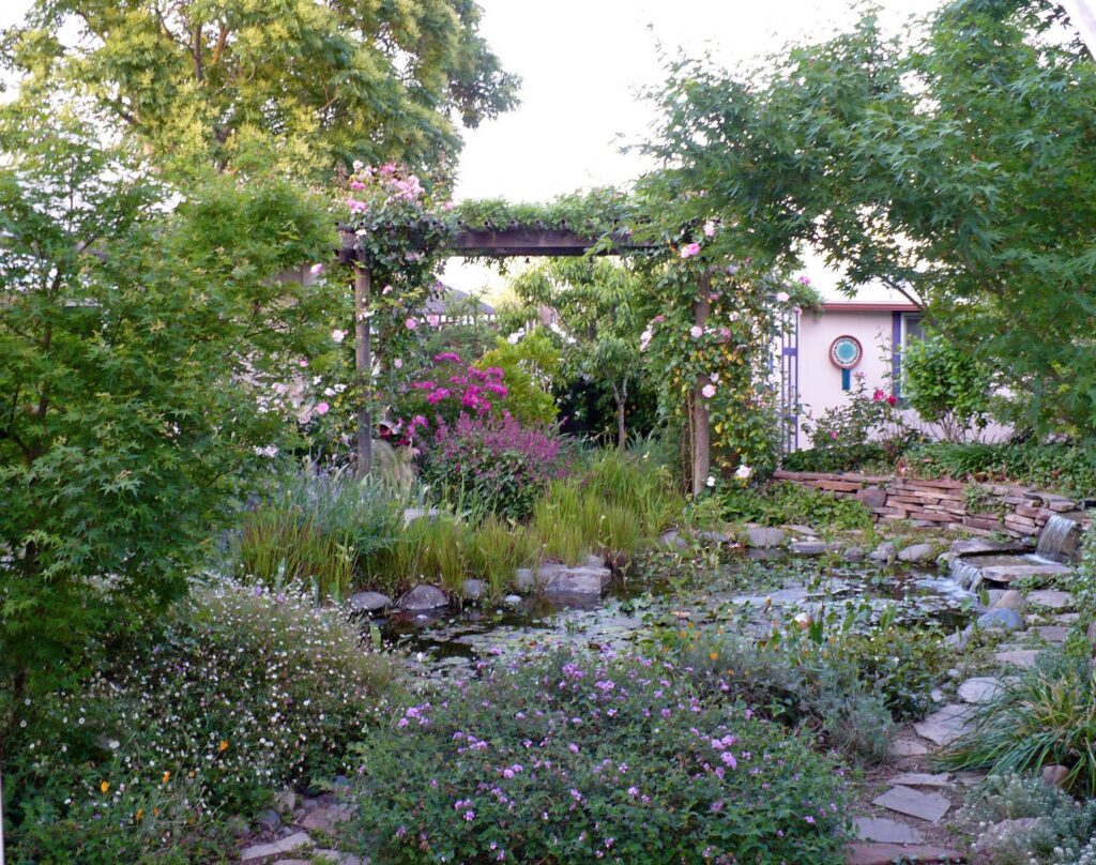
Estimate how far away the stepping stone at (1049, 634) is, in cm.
502.0
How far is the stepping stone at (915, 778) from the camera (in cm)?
335.2
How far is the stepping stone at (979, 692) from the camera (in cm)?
404.7
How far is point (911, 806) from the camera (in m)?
3.14
